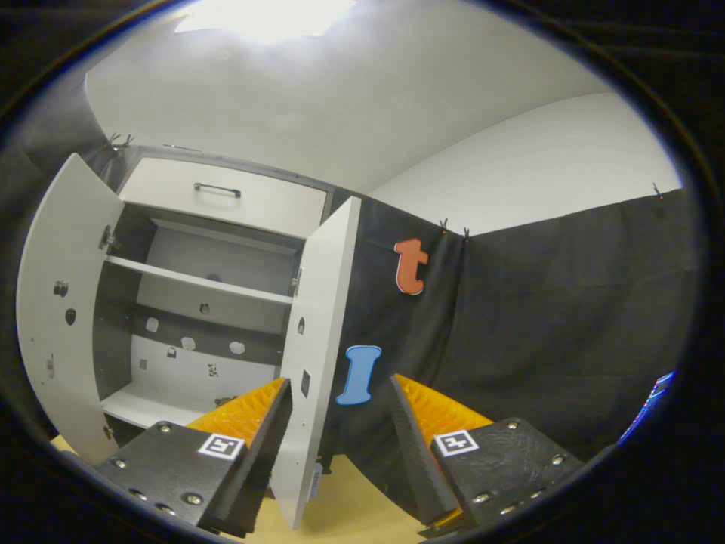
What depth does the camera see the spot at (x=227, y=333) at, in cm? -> Around 64.2 centimetres.
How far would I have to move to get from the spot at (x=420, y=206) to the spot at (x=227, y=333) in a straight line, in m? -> That's roughly 1.825 metres.
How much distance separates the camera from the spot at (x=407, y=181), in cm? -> Roughly 230.5 centimetres from the viewpoint.
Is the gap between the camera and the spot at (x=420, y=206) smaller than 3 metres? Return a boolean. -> True
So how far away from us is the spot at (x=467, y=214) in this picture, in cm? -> 149.6 centimetres or so.
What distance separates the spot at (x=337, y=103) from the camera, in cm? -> Looks like 151.1 centimetres.
